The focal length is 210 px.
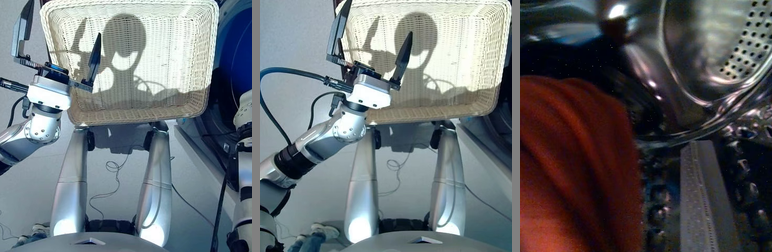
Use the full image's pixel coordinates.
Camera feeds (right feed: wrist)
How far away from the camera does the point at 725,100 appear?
0.378 metres

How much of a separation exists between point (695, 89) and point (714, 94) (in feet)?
0.120

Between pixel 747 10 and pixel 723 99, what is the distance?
14.1 cm

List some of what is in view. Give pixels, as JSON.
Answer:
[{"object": "coral-red garment", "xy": [543, 163]}]

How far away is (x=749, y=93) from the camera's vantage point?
0.361m

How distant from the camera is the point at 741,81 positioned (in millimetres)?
367

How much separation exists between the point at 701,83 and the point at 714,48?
0.202 ft

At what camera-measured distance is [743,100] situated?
0.365 metres

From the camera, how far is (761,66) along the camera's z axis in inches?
13.66

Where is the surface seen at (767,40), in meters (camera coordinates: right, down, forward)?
(0.188, -0.133, 0.330)

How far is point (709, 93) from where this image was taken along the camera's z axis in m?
0.383

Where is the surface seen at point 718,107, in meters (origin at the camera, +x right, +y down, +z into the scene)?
(0.131, -0.033, 0.382)

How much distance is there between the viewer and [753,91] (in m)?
0.357

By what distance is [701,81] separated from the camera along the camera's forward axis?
0.378 metres

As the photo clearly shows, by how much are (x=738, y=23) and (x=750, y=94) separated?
0.115 meters
